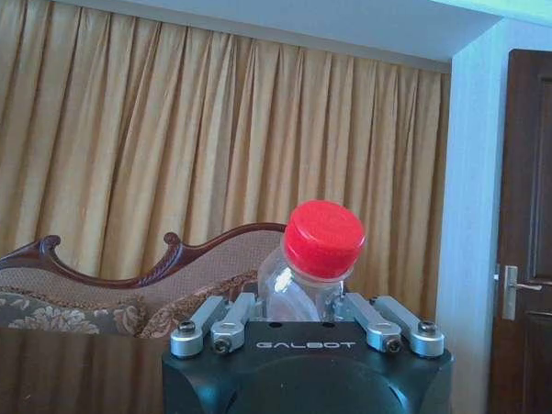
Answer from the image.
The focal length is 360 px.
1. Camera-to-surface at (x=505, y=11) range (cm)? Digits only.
183
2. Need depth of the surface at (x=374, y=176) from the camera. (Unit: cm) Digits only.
257
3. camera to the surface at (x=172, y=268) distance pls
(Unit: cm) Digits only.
178
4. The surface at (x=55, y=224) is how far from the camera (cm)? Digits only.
222
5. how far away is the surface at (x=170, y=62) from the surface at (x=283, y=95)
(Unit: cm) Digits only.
79
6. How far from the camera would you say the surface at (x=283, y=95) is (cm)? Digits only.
250
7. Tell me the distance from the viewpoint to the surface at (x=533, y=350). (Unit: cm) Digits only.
156
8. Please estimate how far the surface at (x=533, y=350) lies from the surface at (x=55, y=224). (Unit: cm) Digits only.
264
